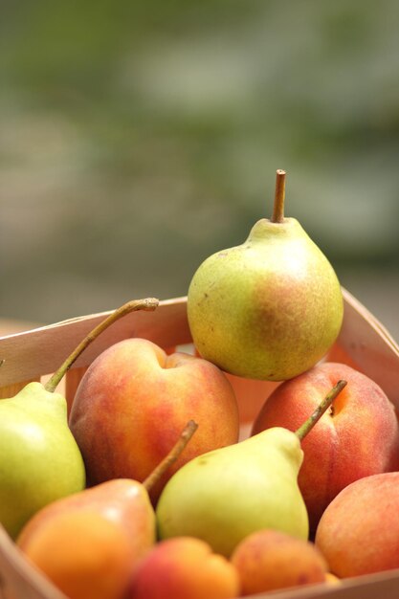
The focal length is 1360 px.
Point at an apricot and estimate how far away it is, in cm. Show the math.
Location: (277, 562)
Opposite edges: (231, 560), (326, 564)
Span in the image = √((326 - 231)² + (564 - 560)²) = 95 px
Actual span ≈ 3.3 cm
Distance from the camera = focal length · actual span / span in the image = 1360 · 3.3 / 95 = 47.2 cm
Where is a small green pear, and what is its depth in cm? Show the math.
Location: (266, 300)
Opposite edges: (239, 375), (283, 172)
Span in the image = √((283 - 239)² + (375 - 172)²) = 208 px
Actual span ≈ 9.0 cm
Distance from the camera = focal length · actual span / span in the image = 1360 · 9.0 / 208 = 58.8 cm
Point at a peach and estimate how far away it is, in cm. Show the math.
Location: (148, 410)
Opposite edges: (72, 429), (232, 390)
Span in the image = √((232 - 72)² + (429 - 390)²) = 165 px
Actual span ≈ 6.9 cm
Distance from the camera = focal length · actual span / span in the image = 1360 · 6.9 / 165 = 56.9 cm
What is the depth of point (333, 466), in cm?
57.6
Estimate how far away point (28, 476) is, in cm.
52.3
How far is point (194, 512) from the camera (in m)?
0.499
